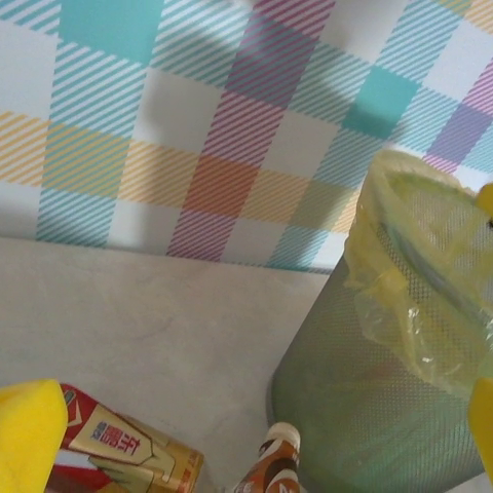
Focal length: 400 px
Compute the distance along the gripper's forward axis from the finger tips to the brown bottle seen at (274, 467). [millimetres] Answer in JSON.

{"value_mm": 145}

